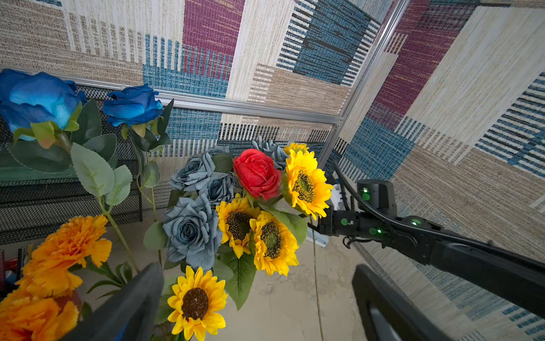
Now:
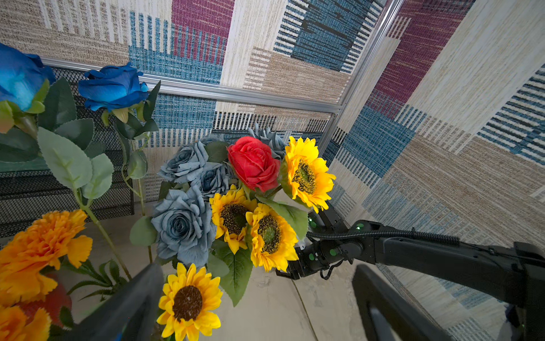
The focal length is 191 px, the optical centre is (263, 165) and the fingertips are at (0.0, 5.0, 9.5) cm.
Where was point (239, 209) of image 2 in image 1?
[244, 216]
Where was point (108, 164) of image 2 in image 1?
[128, 175]
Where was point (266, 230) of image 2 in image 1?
[269, 236]
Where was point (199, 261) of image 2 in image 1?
[206, 264]
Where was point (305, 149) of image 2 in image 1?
[304, 161]
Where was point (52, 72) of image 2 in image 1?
[82, 94]
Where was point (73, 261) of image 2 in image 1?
[96, 261]
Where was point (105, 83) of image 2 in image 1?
[126, 102]
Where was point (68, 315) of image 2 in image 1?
[88, 311]
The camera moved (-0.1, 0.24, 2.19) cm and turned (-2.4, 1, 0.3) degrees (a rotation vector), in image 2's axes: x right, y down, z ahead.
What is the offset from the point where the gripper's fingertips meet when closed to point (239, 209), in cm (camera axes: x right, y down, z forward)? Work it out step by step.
In image 1: (244, 216)
Lens distortion: small
With the camera's turn undone = (244, 216) rotated by (2.4, -1, -0.3) degrees = (241, 208)
Shift in x = 241 - 239 = 2 px, too small to triangulate
Depth ≈ 29.0 cm
Right of the camera ≈ -3.6 cm
Down from the camera ≈ 6.2 cm
From the fingertips = (right, down, depth) - fingertips = (-3.6, 6.2, 29.0) - (0.0, 5.0, 9.5) = (-3.6, 1.2, 19.5) cm
Between the fingers? no
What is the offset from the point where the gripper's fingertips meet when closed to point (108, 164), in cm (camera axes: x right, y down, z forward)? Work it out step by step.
In image 1: (128, 175)
Lens distortion: small
With the camera's turn undone = (128, 175) rotated by (2.4, -1, -0.3) degrees = (123, 168)
Shift in x = 123 - 108 = 15 px
Pixels from centre = 123 - 263 = -140 px
Depth = (focal length × move right - pixels from centre × move ahead) / shift = (191 × (-0.1) - (-140) × 2.19) / 15 = (-19.1 - (-306.6)) / 15 = 287.5 / 15 = 19.2 cm
Right of the camera = (x - centre x) × depth / focal length = (108 - 263) × 19.2 / 191 = -15.6 cm
Down from the camera = (y - centre y) × depth / focal length = (164 - 165) × 19.2 / 191 = -0.1 cm
From the fingertips = (right, down, depth) - fingertips = (-15.6, -0.1, 19.2) - (0.0, 5.0, 9.5) = (-15.6, -5.1, 9.7) cm
Between the fingers? no
